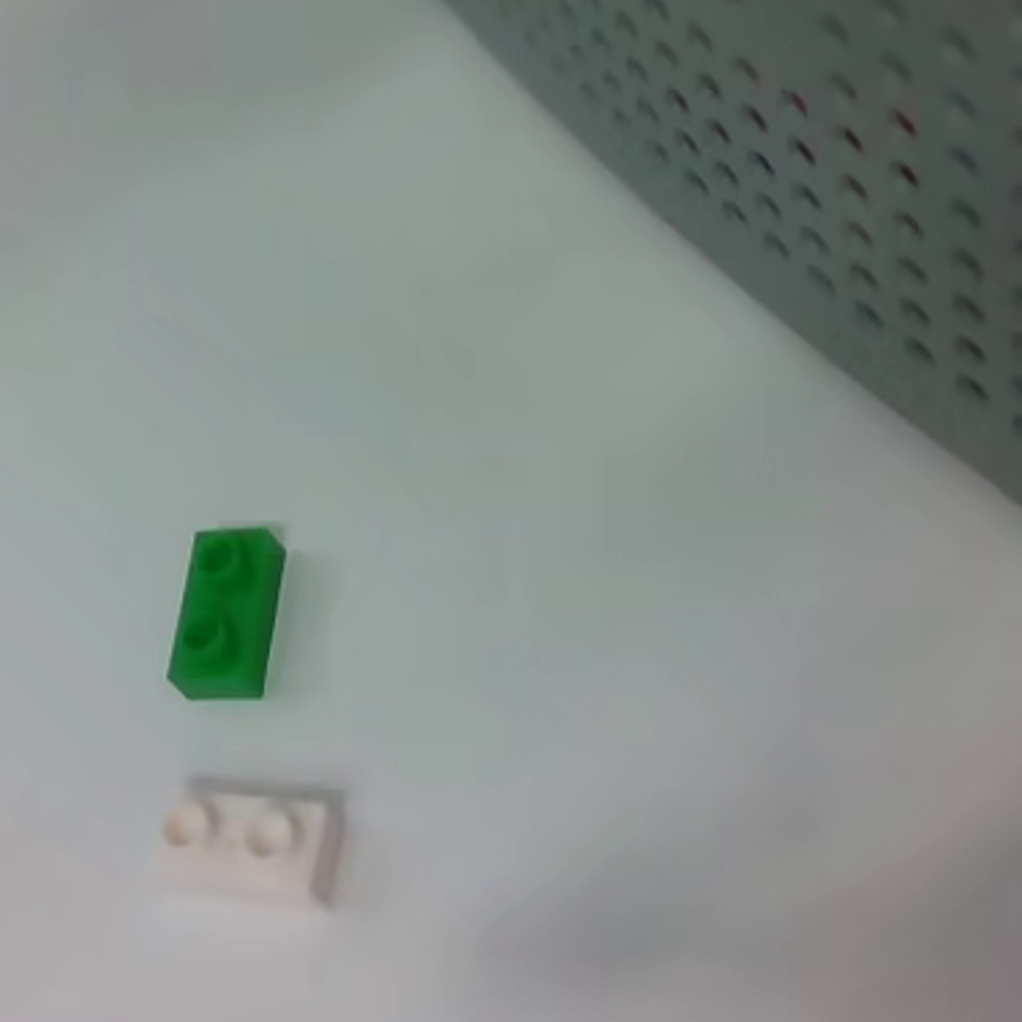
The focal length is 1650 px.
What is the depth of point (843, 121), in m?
0.224
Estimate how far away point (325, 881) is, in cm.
27.7
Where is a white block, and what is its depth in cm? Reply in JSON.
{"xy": [246, 840], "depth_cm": 27.9}
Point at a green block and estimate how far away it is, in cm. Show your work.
Position in the image: (224, 611)
Endpoints: (212, 698), (244, 526)
Apparent size = sqrt((244 - 212)^2 + (698 - 526)^2) = 175 px
Physical size: about 3.3 cm
Distance = focal length * physical size / apparent size = 1650 * 3.3 / 175 = 31.1 cm
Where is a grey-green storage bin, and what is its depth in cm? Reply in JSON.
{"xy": [848, 88], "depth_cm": 21.7}
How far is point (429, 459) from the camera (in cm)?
31.8
